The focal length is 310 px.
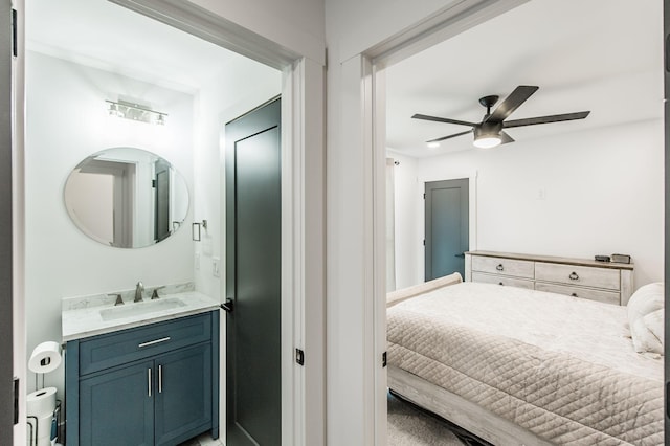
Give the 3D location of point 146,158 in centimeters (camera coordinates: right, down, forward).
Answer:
(-143, -49, 231)

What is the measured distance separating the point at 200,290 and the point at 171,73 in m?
1.65

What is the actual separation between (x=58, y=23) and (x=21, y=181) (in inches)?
63.2

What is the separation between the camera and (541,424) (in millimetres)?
1570

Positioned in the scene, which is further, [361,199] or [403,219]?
[403,219]

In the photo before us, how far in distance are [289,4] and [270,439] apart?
1949mm

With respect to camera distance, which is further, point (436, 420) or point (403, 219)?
point (403, 219)

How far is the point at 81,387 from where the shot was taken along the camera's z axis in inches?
61.7

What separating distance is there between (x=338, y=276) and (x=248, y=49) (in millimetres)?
908

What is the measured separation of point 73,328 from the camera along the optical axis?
1.63m

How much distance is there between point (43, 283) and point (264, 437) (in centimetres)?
165

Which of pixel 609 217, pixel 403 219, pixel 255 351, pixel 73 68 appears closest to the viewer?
pixel 255 351

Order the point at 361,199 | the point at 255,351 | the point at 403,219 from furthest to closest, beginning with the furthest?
1. the point at 403,219
2. the point at 255,351
3. the point at 361,199

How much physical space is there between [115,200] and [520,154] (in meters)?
4.53

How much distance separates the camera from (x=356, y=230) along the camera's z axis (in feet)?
3.76

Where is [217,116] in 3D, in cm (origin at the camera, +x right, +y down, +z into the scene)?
(-84, -75, 217)

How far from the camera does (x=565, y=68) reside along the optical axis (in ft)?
6.87

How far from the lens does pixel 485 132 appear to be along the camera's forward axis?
254cm

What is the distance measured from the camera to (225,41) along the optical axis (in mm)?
1053

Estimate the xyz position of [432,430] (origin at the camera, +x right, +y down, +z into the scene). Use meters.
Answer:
(0.69, 1.47, 2.16)

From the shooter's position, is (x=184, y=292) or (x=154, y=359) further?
(x=184, y=292)

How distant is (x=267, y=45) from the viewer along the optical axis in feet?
3.62

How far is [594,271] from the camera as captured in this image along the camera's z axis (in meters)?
3.23
